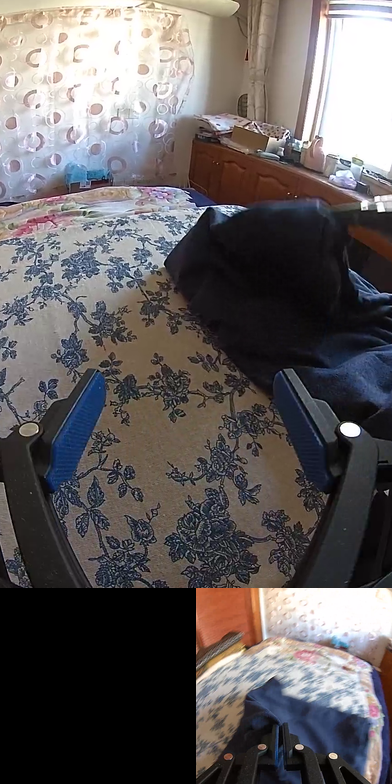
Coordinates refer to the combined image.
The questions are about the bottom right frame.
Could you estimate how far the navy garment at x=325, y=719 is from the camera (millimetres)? It's roughly 218mm from the lens.
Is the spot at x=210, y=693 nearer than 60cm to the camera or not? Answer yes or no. Yes.
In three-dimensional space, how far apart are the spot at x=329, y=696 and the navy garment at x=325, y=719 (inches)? It's about 2.7in.
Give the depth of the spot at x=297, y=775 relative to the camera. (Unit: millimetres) About 128mm.
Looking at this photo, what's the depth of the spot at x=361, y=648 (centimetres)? Around 153.1cm.
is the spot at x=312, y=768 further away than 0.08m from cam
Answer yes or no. No.
